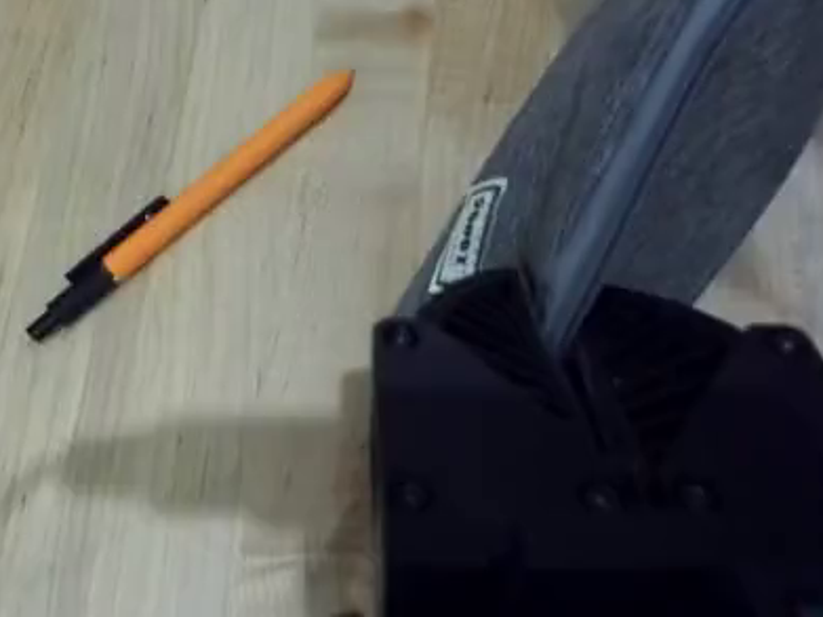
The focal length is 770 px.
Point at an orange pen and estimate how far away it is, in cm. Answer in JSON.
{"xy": [165, 220], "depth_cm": 26.7}
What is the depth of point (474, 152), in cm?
28.6
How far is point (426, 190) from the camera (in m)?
0.281
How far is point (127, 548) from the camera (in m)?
0.242
